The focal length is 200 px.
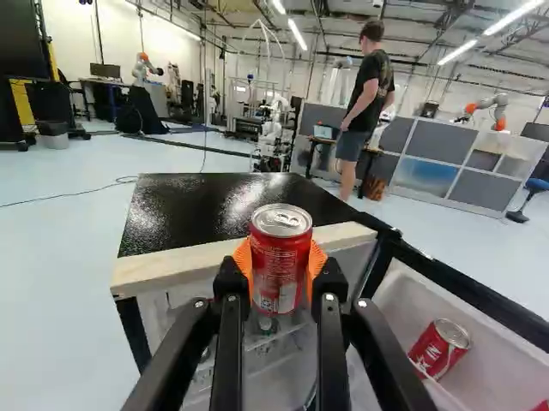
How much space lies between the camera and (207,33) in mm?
6848

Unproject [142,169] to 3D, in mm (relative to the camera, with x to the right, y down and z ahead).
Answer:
(-1952, -663, 2829)

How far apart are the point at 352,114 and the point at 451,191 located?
2.515 metres

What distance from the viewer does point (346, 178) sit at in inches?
93.96

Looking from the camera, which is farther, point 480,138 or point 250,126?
point 250,126

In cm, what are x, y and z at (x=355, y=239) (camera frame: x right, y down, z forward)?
(13.9, 4.4, 39.9)

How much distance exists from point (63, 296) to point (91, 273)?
17.6 cm

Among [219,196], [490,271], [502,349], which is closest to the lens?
[502,349]

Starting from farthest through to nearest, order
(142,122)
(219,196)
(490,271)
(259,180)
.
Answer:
(142,122) → (490,271) → (259,180) → (219,196)

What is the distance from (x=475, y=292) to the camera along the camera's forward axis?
31.8cm

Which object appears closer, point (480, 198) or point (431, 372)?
point (431, 372)

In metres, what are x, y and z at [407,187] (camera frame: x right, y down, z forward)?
(2.088, -0.499, 3.448)

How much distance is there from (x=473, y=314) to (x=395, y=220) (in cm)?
253.1

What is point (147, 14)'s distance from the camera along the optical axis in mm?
5530

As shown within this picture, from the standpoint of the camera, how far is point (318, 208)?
0.498 m

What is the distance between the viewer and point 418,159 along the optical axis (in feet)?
10.655

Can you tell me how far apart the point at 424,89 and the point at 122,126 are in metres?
8.393

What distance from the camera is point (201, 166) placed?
3.317 meters

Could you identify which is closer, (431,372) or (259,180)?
(431,372)

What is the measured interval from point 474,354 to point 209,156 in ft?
14.012

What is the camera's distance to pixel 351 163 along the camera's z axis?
2.253m

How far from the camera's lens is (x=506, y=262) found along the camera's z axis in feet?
6.609

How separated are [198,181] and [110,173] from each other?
279.6cm
